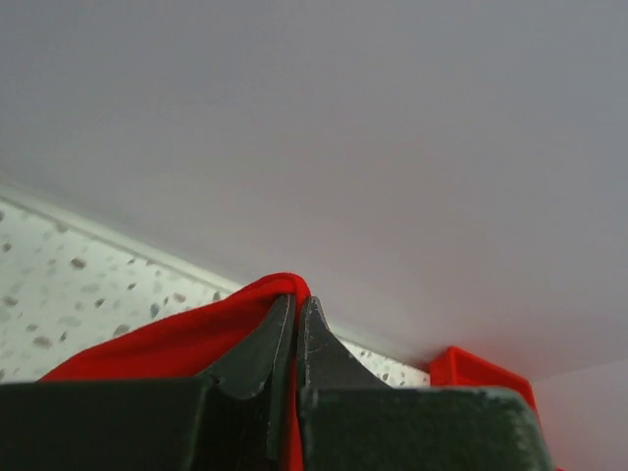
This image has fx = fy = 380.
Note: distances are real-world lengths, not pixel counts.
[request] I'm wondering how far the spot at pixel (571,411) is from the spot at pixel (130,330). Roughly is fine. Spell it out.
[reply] Ninety-one centimetres.
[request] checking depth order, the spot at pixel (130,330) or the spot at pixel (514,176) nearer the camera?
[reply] The spot at pixel (514,176).
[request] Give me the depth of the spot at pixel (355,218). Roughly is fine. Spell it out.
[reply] Fifty-three centimetres.
